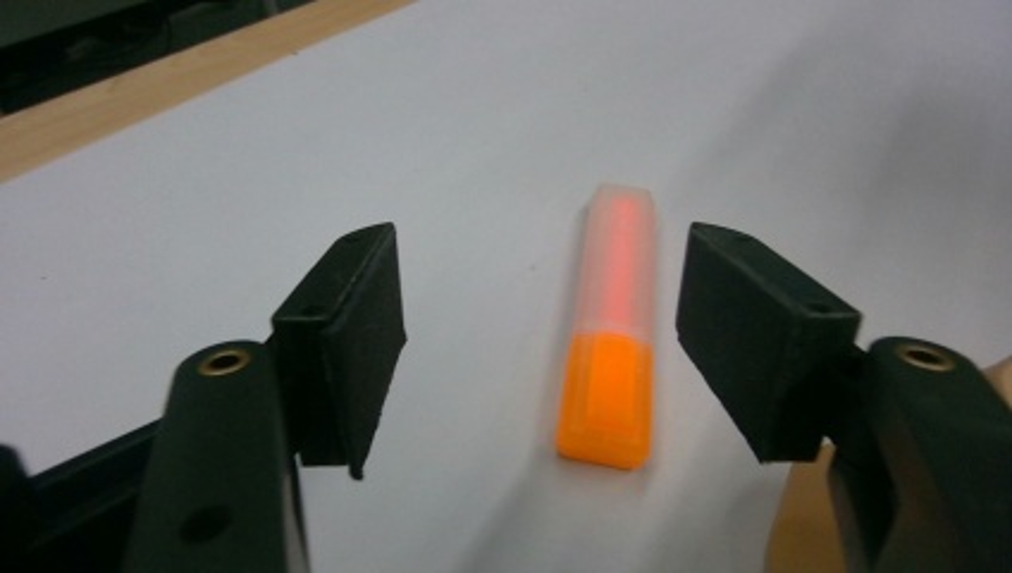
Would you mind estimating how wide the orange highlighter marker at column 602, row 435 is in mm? roughly 26 mm
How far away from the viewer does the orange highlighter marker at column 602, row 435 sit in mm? roughly 143 mm
